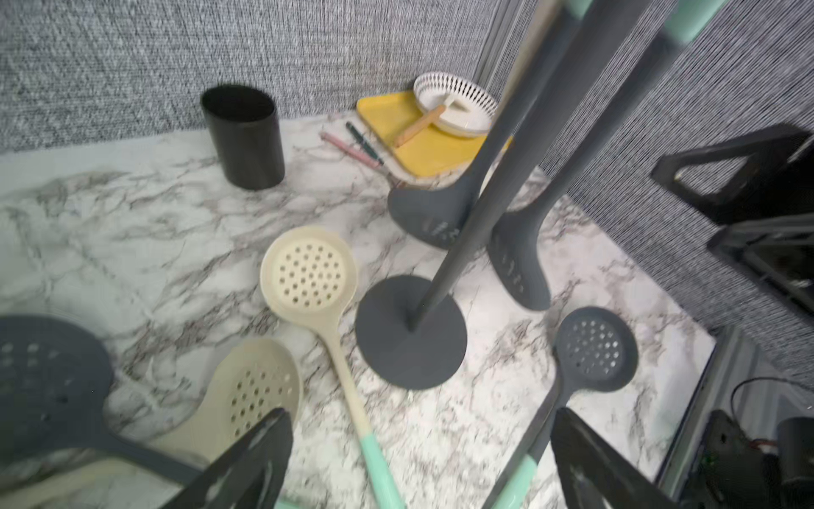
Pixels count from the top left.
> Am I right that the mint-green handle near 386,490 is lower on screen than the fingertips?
yes
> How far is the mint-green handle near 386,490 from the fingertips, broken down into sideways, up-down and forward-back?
left 2.7 centimeters, down 19.6 centimeters, forward 7.6 centimeters
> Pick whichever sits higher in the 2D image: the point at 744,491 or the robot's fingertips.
the robot's fingertips
